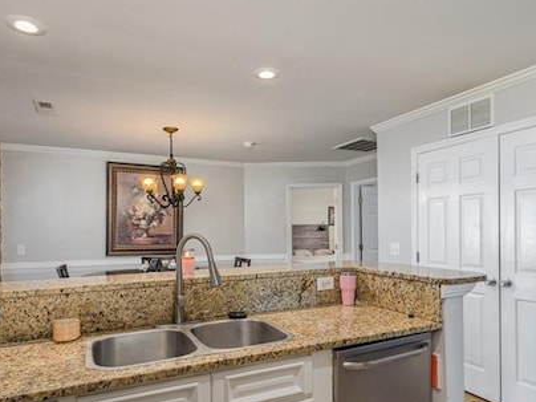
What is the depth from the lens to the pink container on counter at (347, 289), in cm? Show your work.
Edges: (348, 273), (347, 306)
Physical span across the view ≈ 19.4 cm
Span in pixels = sqrt((348 - 347)^2 + (306 - 273)^2) = 33 px
Focal length ≈ 380 px
Depth = focal length * physical span / span in pixels = 380 * 19.4 / 33 = 223.4 cm
